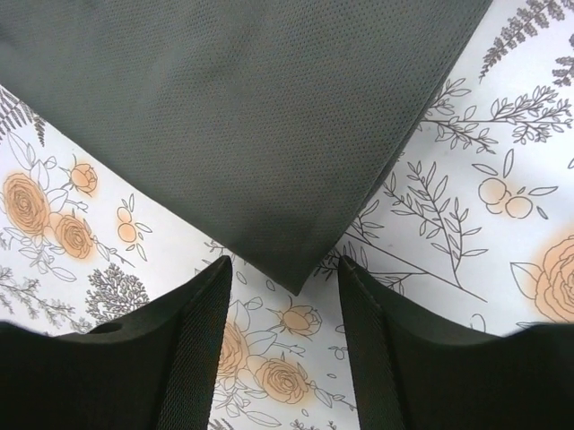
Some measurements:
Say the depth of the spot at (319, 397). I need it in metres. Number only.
0.175
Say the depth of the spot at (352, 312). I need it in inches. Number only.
4.6
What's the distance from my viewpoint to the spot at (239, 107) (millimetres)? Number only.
140
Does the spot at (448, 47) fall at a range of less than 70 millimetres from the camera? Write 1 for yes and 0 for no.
0
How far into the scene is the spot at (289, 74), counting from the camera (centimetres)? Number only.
13.0
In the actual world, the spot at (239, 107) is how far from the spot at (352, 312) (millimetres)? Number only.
89
